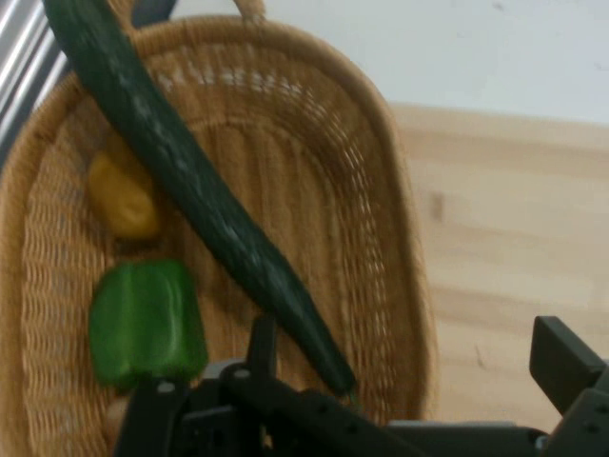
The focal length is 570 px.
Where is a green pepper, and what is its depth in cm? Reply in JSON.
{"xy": [147, 333], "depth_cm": 34.4}
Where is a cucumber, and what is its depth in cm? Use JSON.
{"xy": [107, 64], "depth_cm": 35.3}
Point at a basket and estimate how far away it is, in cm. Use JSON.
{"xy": [299, 133], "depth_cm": 43.6}
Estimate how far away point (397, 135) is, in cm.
35.6
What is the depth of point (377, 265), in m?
0.391
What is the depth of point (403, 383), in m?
0.347
